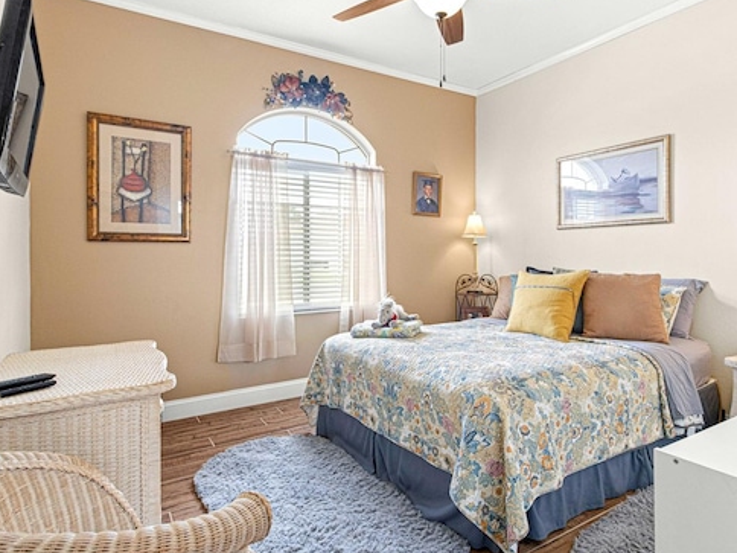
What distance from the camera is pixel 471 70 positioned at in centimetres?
416

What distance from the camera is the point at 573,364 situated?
6.71 feet

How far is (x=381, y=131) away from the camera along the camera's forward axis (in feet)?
13.7

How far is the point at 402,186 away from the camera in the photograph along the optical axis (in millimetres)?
4293

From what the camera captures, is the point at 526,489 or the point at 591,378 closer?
the point at 526,489

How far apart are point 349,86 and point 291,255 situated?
1.62m

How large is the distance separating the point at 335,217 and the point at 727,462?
10.8ft

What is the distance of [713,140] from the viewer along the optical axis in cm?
282

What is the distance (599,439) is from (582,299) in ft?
3.79

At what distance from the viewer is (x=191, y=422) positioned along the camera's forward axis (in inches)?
129

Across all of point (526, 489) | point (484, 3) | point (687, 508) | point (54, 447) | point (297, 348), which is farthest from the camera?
point (297, 348)

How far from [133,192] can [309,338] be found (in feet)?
5.73

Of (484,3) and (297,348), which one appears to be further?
(297,348)

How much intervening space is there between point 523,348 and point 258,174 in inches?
95.0

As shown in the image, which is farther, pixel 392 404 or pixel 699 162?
pixel 699 162

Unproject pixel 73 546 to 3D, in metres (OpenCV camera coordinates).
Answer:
(-0.43, 0.39, 0.69)

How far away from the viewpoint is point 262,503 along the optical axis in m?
0.84

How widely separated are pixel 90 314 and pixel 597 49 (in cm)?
429

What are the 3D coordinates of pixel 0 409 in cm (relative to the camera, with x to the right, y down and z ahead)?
(-99, 36, 128)

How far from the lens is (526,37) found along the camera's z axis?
3473 millimetres

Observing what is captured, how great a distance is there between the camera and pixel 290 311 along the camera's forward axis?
373 cm

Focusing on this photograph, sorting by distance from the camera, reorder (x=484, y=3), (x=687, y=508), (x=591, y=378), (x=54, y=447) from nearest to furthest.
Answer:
(x=687, y=508) → (x=54, y=447) → (x=591, y=378) → (x=484, y=3)

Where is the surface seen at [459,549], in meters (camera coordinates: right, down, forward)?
(0.36, 1.07, 1.77)
